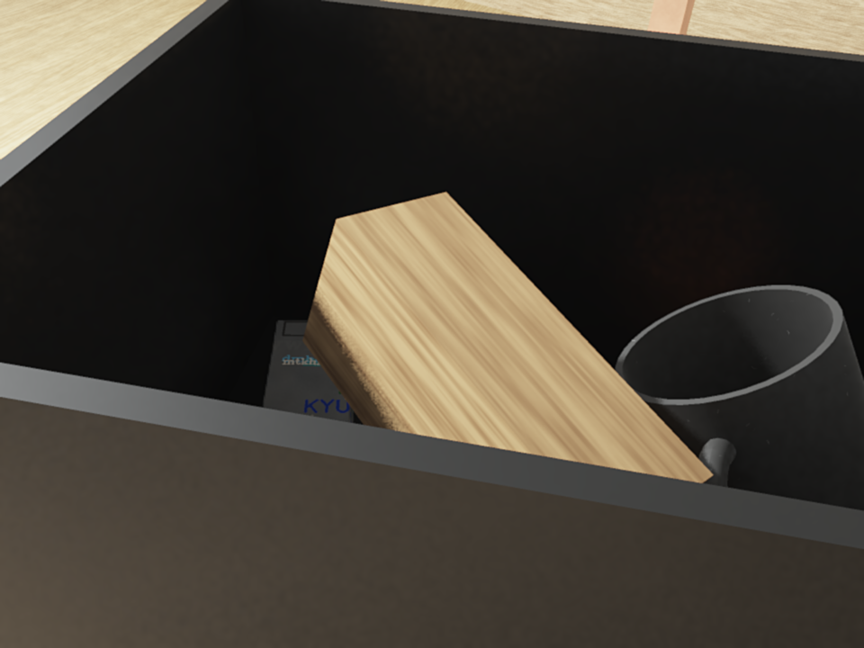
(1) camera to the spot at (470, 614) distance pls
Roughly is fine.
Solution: Approximately 20 cm
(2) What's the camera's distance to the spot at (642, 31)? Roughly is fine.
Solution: Approximately 39 cm
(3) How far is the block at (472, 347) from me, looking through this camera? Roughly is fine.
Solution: Approximately 25 cm
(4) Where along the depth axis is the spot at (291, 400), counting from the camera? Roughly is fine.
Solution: Approximately 43 cm
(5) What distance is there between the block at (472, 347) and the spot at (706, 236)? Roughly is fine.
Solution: Approximately 25 cm
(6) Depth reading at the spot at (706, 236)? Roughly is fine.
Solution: Approximately 44 cm
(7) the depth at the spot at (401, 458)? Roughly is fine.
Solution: Approximately 17 cm
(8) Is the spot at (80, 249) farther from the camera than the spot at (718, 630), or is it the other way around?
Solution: The spot at (80, 249)
